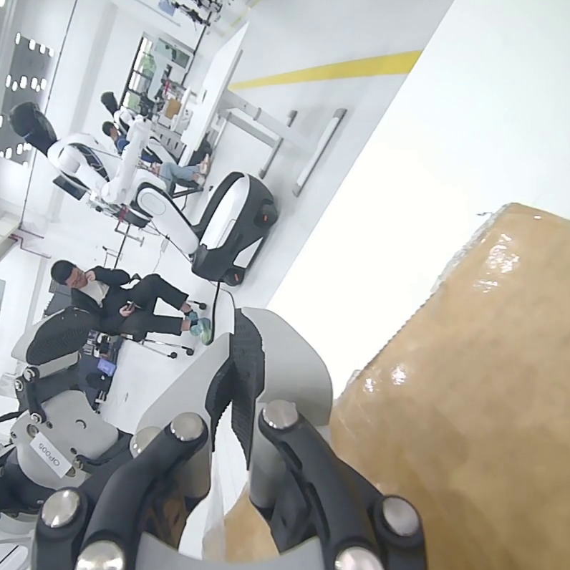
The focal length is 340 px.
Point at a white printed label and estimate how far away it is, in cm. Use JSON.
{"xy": [46, 450], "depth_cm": 23.5}
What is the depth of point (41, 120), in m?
1.68
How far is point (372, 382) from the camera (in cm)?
12.6
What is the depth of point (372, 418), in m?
0.12
